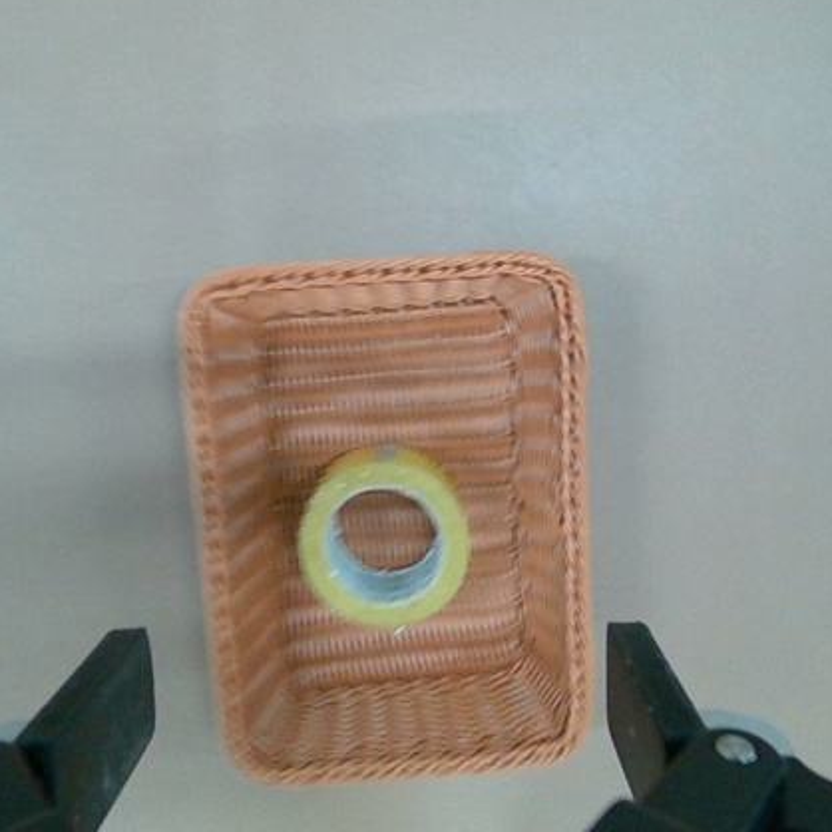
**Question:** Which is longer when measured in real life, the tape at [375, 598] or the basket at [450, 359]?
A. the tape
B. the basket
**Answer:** B

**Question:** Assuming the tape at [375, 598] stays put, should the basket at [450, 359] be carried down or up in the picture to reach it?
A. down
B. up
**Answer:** A

